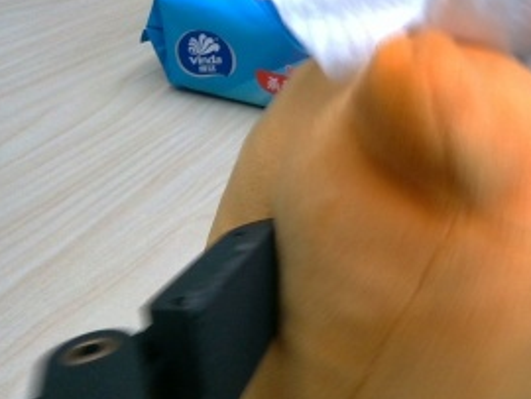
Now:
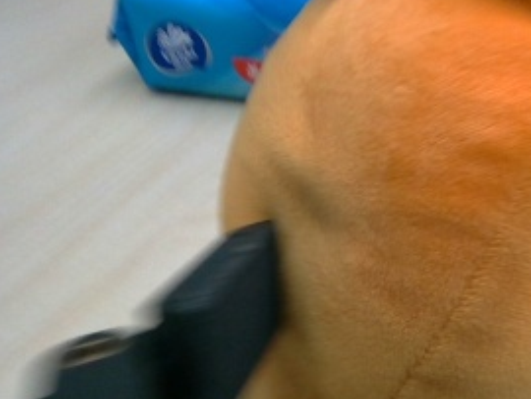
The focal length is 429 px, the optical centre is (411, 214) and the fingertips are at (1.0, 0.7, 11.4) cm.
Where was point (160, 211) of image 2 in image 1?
[179, 206]
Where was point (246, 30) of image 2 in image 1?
[273, 47]
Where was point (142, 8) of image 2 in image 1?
[178, 17]
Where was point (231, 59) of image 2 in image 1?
[254, 71]
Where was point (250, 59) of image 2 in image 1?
[273, 73]
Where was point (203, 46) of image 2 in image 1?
[230, 56]
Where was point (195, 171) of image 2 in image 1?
[212, 173]
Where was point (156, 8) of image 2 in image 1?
[191, 19]
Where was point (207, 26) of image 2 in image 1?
[237, 39]
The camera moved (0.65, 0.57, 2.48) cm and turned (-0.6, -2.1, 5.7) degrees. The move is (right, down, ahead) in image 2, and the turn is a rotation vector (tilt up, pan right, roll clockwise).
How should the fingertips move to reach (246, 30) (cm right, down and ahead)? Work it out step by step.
Match in image 1: (273, 47)
Lens distortion: small
Corrected for the turn = (273, 47) rotated by (0.6, 2.1, -5.7) degrees = (274, 57)
Parallax in x = 274 - 246 = 28 px
Pixels from centre = 274 - 411 = -137 px
Depth = (focal length * move right - pixels from centre * move ahead) / parallax = (429 * 0.65 - (-137) * 2.48) / 28 = (278.85 - (-339.76)) / 28 = 618.61 / 28 = 22.1 cm
Right of the camera = (x - centre x) * depth / focal length = (246 - 411) * 22.1 / 429 = -8.5 cm
Down from the camera = (y - centre y) * depth / focal length = (30 - 214) * 22.1 / 429 = -9.5 cm
From the fingertips = (right, down, depth) - fingertips = (-8.5, -9.5, 22.1) - (1.0, 0.7, 11.4) = (-9.5, -10.2, 10.7) cm
Between the fingers? no
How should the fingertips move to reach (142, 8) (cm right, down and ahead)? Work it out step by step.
Match in image 1: (178, 17)
Lens distortion: small
Corrected for the turn = (178, 17) rotated by (0.6, 2.1, -5.7) degrees = (179, 39)
Parallax in x = 179 - 142 = 37 px
Pixels from centre = 179 - 411 = -232 px
Depth = (focal length * move right - pixels from centre * move ahead) / parallax = (429 * 0.65 - (-232) * 2.48) / 37 = (278.85 - (-575.36)) / 37 = 854.21 / 37 = 23.1 cm
Right of the camera ≈ -14.6 cm
Down from the camera ≈ -11.2 cm
From the fingertips = (right, down, depth) - fingertips = (-14.6, -11.2, 23.1) - (1.0, 0.7, 11.4) = (-15.6, -11.9, 11.7) cm
Between the fingers? no
